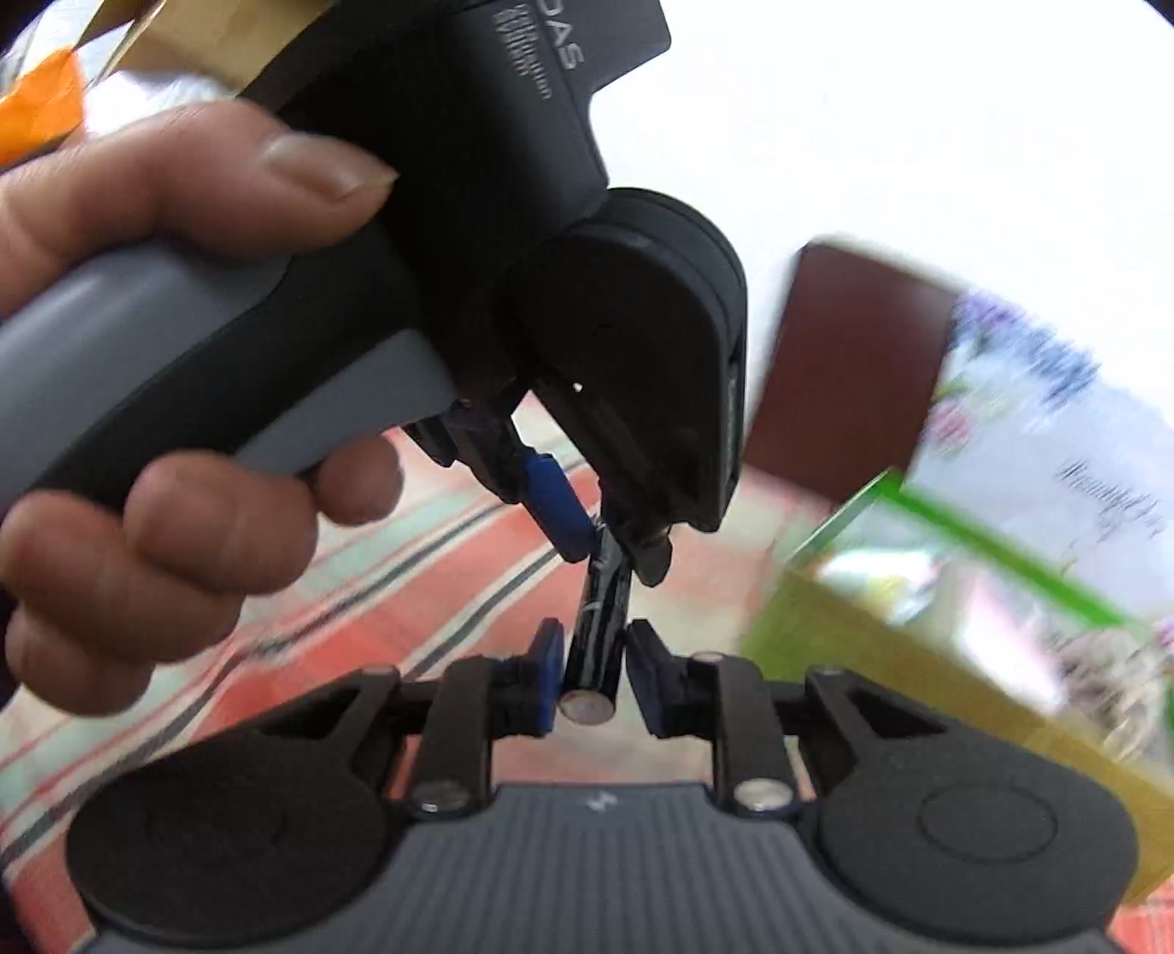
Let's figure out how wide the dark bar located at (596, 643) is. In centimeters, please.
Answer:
1.2 cm or so.
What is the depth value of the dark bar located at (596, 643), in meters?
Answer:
Around 0.126 m.
